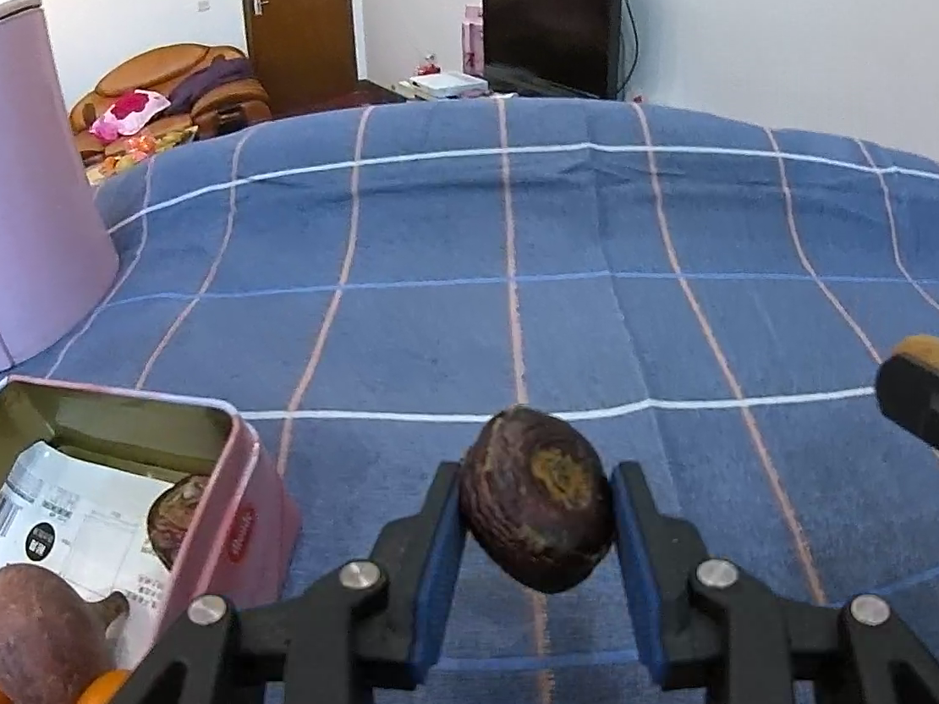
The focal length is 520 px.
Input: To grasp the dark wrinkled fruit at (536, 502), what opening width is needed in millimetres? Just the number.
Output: 37
